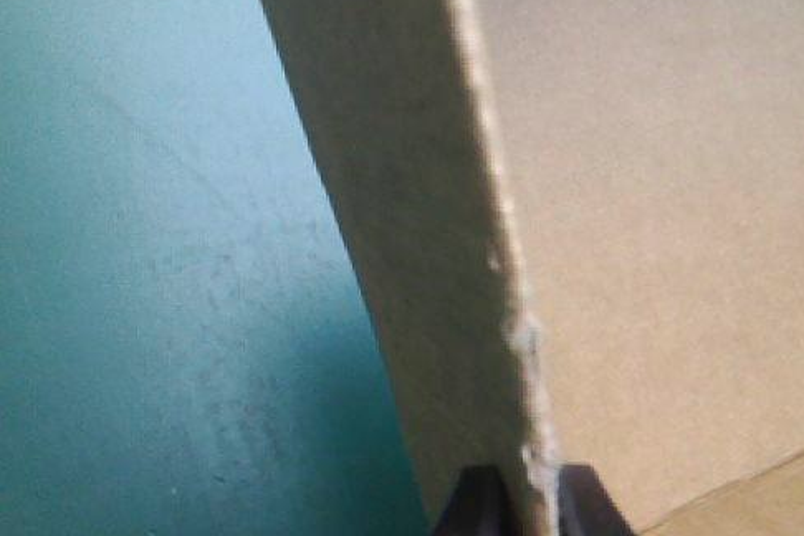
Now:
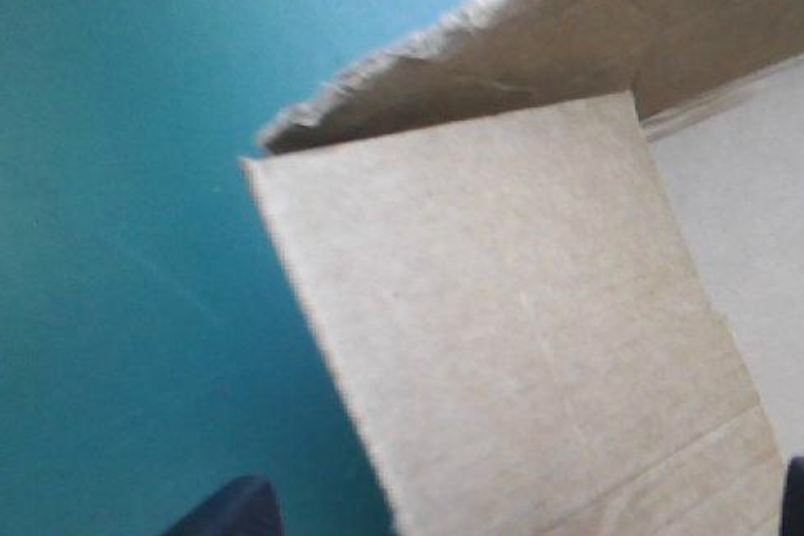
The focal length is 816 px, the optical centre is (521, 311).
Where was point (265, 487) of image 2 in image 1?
on the gripper
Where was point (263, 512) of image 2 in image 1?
on the gripper
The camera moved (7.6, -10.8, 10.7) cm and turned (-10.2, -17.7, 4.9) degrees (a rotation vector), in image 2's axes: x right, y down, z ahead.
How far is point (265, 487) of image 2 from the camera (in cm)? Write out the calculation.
In image 1: it moves with the camera, so can't triangulate
Depth by eye ≈ 11.3 cm
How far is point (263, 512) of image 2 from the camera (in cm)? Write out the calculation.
In image 1: it moves with the camera, so can't triangulate
Depth by eye ≈ 11.1 cm
